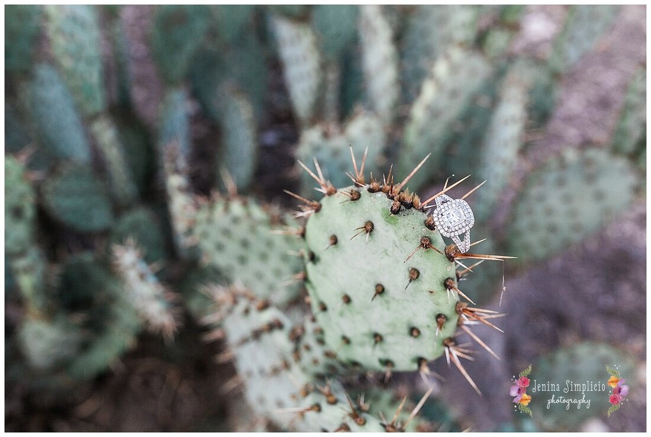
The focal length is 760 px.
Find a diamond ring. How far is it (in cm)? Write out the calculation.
Position in the image: (454, 220)
Edge pixels: (442, 194), (467, 250)
Apparent span = √((467 − 442)² + (250 − 194)²) = 61 px
Actual span ≈ 1.8 cm
Distance = focal length × actual span ÷ apparent span = 760 × 1.8 ÷ 61 = 22.4 cm
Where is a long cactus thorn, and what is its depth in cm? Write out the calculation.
Position in the image: (455, 359)
Edge pixels: (445, 339), (480, 395)
Apparent span = √((480 − 445)² + (395 − 339)²) = 66 px
Actual span ≈ 2.1 cm
Distance = focal length × actual span ÷ apparent span = 760 × 2.1 ÷ 66 = 24.2 cm
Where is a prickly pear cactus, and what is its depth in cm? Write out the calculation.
Position in the image: (378, 280)
Edge pixels: (342, 189), (416, 369)
Apparent span = √((416 − 342)² + (369 − 189)²) = 195 px
Actual span ≈ 6.2 cm
Distance = focal length × actual span ÷ apparent span = 760 × 6.2 ÷ 195 = 24.2 cm
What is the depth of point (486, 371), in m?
0.358
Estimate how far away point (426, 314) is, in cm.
23.9
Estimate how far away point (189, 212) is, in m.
0.340
